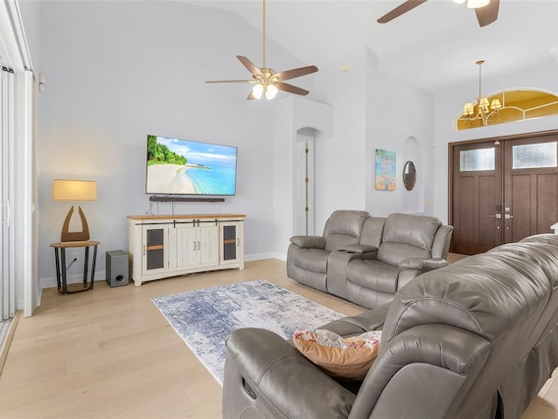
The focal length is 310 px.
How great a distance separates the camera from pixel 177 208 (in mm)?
4973

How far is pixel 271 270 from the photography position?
16.6ft

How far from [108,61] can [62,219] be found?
7.49ft

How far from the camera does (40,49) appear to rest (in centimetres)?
388

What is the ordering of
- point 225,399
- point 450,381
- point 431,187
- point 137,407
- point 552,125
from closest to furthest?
point 450,381 < point 225,399 < point 137,407 < point 552,125 < point 431,187

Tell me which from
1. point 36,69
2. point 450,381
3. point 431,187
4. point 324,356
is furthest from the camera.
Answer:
point 431,187

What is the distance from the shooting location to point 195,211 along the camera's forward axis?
5.14 meters

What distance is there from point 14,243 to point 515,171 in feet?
25.0

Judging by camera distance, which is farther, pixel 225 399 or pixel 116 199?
pixel 116 199

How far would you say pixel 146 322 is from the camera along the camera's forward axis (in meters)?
2.94

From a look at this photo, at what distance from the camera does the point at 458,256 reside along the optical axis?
6.58 meters

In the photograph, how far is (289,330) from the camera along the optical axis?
2.76 meters

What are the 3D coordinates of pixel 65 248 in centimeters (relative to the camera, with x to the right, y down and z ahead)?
(-279, 51, 406)

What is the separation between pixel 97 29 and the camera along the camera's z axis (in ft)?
14.1

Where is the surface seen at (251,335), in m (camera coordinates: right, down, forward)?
(-0.12, 0.53, 1.32)

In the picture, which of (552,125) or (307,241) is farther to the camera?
(552,125)

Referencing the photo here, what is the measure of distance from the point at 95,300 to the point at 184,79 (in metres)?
3.53

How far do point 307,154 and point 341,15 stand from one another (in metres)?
2.55

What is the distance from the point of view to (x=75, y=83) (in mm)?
4142

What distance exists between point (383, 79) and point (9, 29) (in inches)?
216

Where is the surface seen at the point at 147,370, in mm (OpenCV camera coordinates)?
(-897, 1098, 2134)

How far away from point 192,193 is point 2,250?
2.46 metres

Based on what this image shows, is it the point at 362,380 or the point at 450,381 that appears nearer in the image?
the point at 450,381
